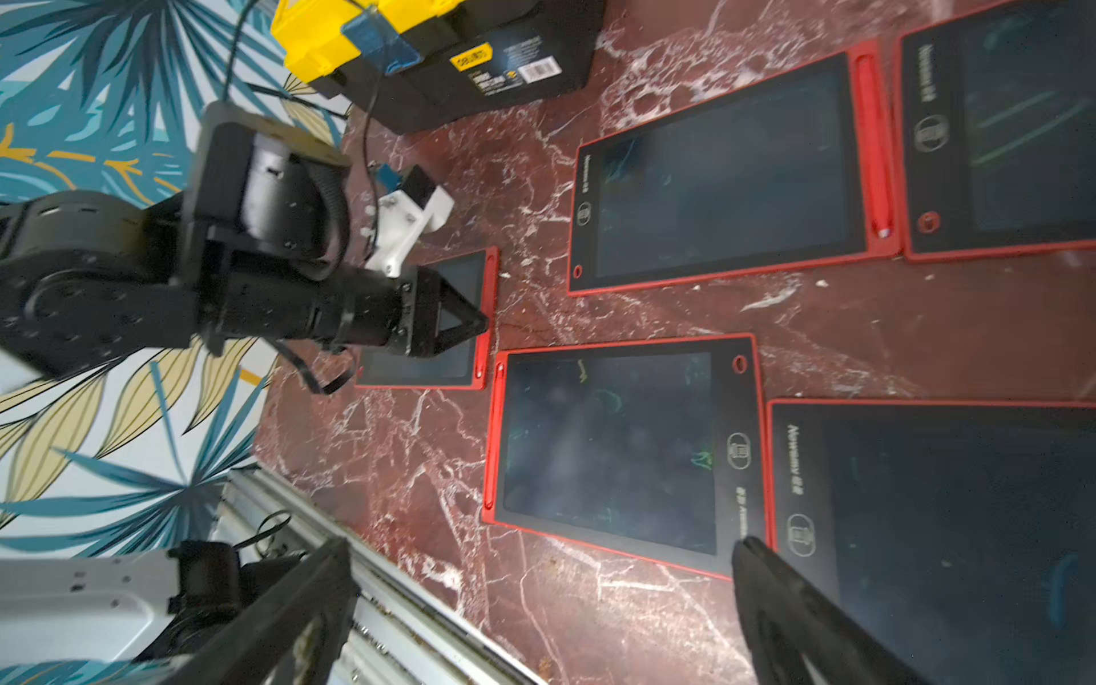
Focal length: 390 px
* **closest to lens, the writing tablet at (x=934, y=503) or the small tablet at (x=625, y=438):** writing tablet
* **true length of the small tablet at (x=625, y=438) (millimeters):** 219
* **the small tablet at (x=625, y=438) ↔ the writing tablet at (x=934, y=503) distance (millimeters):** 164
